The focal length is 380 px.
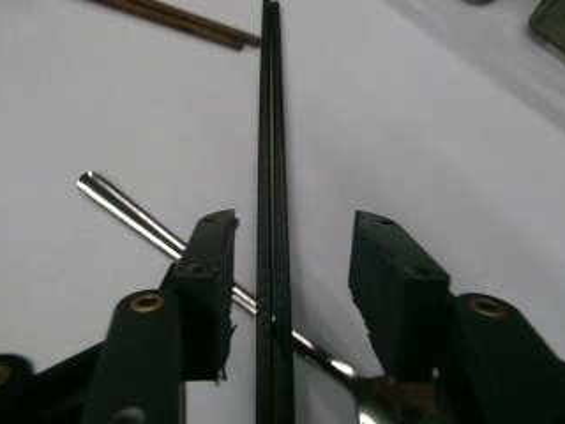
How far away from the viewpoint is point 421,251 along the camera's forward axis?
0.264 feet

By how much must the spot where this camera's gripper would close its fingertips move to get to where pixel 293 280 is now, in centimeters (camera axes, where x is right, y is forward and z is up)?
(0.3, 2.7, -1.6)

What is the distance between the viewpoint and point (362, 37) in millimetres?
188

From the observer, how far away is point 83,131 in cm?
16.8

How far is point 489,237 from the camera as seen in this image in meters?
0.15

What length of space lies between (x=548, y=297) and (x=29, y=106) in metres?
0.23

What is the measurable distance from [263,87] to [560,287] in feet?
0.45

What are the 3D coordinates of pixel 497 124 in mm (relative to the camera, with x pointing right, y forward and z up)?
(90, 167, 37)

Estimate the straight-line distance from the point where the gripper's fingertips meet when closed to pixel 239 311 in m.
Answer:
0.04

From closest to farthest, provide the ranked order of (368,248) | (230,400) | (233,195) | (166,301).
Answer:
(166,301) → (368,248) → (230,400) → (233,195)

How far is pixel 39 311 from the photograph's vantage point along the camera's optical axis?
13.5cm

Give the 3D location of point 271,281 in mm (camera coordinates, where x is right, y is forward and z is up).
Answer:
(-4, 139, -25)

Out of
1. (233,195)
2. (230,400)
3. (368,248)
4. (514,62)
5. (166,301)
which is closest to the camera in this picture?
(166,301)

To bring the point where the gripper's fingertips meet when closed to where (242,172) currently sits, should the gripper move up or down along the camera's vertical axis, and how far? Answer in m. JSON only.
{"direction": "up", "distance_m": 0.025}

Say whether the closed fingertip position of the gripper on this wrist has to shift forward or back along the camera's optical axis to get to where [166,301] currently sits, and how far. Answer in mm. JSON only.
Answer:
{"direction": "back", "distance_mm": 44}

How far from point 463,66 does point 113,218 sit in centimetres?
16.8

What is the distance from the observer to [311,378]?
0.413 feet

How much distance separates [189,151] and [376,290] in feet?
0.35

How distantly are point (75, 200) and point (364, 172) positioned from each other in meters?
0.12

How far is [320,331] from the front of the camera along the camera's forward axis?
0.435ft

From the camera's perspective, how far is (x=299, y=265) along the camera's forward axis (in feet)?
0.47

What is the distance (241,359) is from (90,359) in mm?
71

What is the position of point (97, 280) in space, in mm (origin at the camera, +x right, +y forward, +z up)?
(-70, 140, -26)

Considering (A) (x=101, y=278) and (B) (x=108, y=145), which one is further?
(B) (x=108, y=145)

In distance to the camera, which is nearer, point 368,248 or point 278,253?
point 368,248

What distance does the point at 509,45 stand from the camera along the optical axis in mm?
185
